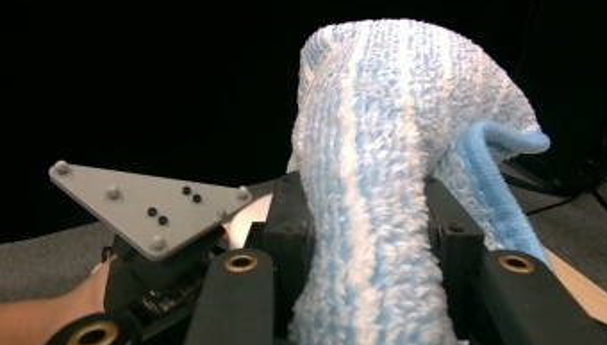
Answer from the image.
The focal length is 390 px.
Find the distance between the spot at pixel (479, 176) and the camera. 0.10 metres.
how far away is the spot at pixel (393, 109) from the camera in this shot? 0.09 metres.
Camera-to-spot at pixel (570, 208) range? 1.62 metres.
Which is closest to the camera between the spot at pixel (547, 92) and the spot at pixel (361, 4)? The spot at pixel (361, 4).
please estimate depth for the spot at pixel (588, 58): 1.38 metres.
